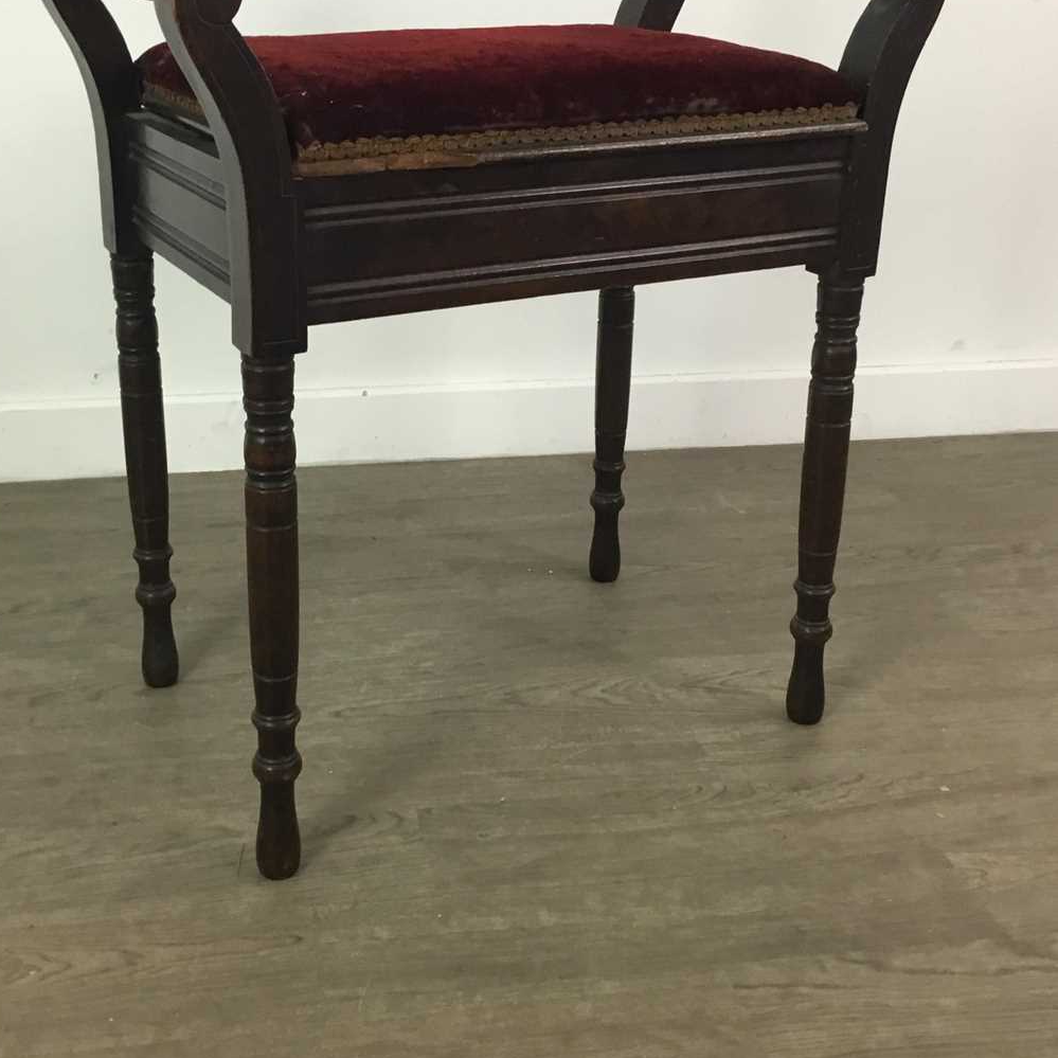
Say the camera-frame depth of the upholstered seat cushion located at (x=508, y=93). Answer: 142.8 cm
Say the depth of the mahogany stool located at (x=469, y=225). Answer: 145.1 cm
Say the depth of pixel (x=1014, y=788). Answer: 166.1 cm
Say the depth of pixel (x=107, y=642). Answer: 189.5 cm
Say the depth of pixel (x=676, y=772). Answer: 167.4 cm
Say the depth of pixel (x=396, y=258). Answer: 143.2 cm
